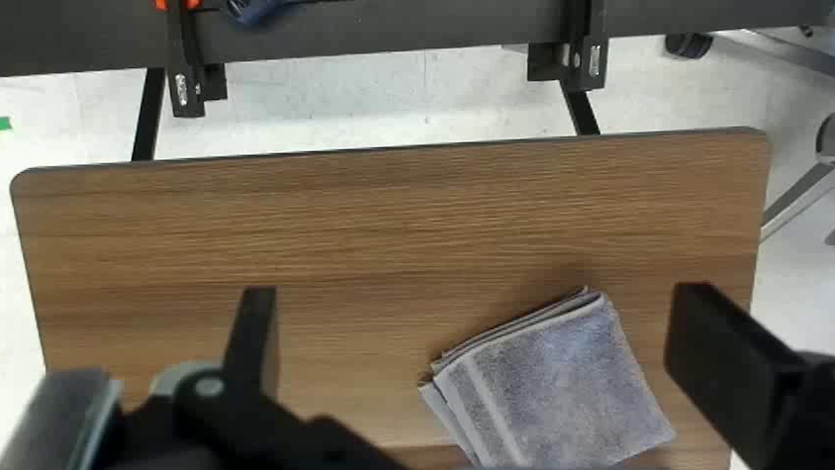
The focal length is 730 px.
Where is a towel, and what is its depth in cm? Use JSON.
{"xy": [536, 394], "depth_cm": 66.8}
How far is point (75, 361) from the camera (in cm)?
65.9
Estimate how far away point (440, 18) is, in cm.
50.9
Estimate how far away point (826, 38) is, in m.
1.19
